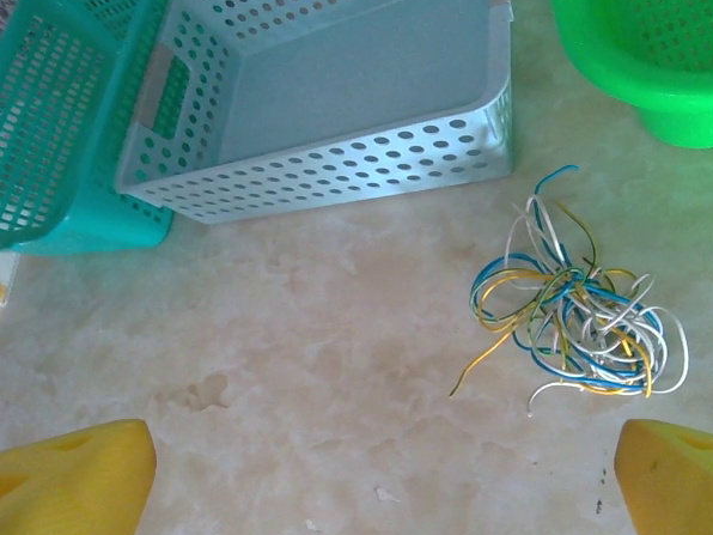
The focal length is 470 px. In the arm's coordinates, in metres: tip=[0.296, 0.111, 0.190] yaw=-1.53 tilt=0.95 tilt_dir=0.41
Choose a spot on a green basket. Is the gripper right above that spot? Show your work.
Green basket: pixel (671, 42)
Where the gripper would land: (543, 459)
Offset right in the picture ≈ 0.107 m
Offset up in the picture ≈ 0.225 m
Picture right, in the arm's axes = (cos(yaw), sin(yaw)) = (cos(-1.53), sin(-1.53)) = (0.041, -0.999)
Picture up, in the arm's axes = (-sin(yaw), cos(yaw)) = (0.999, 0.041)
Move = offset right × picture right + offset up × picture up = 0.107 × (0.041, -0.999) + 0.225 × (0.999, 0.041) = (0.229, -0.098) m
Target = tip + move = (0.296, 0.111) + (0.229, -0.098) = (0.525, 0.013) m
Distance to move = √(0.229² + (-0.098)²) = 0.249 m
Lined up (within 0.02 m)? 0.249 ≥ 0.02, so no
